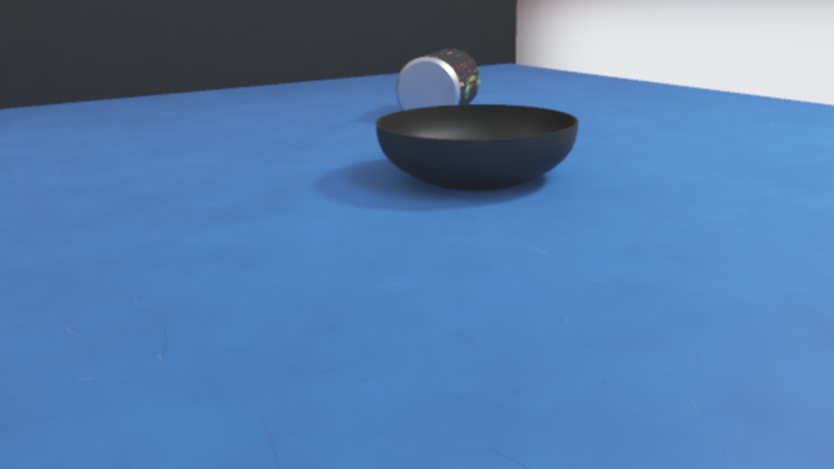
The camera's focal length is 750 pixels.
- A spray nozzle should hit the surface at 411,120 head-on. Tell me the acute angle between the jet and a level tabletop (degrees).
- About 8°
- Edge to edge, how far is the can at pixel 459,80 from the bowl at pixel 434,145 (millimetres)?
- About 148 millimeters
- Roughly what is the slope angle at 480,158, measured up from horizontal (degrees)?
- About 77°
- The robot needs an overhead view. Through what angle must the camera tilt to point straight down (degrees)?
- About 71°
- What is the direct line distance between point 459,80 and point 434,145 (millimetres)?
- About 308 millimeters
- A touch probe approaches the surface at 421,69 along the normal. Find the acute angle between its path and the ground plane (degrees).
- About 1°
